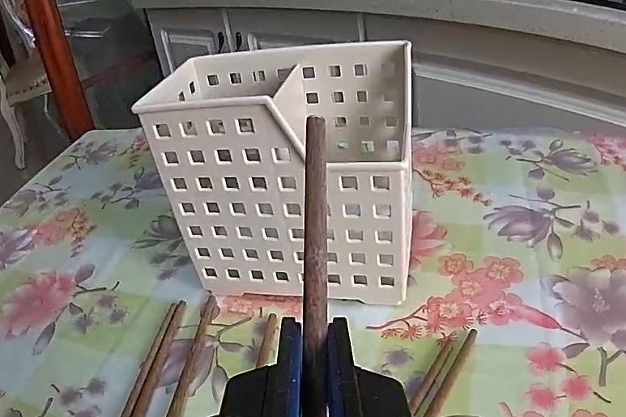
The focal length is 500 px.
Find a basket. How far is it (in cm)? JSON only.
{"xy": [224, 121], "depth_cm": 25.8}
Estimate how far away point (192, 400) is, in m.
0.276
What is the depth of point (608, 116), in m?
0.579
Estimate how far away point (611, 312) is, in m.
0.276
